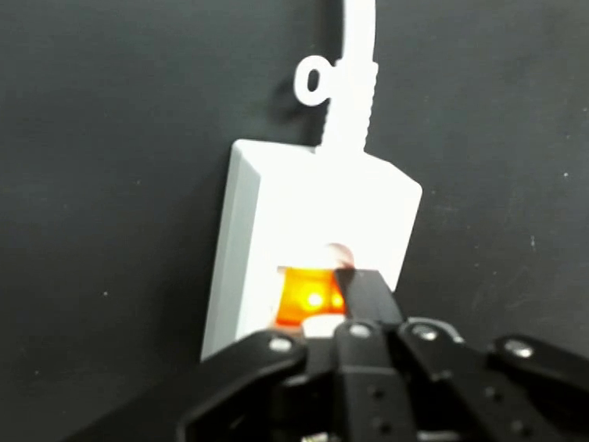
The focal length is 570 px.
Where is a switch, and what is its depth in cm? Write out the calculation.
Pixel: (308, 297)
Endpoints: (309, 318), (312, 269)
Size in pixels = sqrt((312 - 309)**2 + (318 - 269)**2) = 49 px
Physical size ~ 1.5 cm
Distance = focal length * physical size / size in pixels = 570 * 1.5 / 49 = 17.4 cm
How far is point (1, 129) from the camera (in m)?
0.166
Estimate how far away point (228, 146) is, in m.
0.186
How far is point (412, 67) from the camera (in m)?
0.193
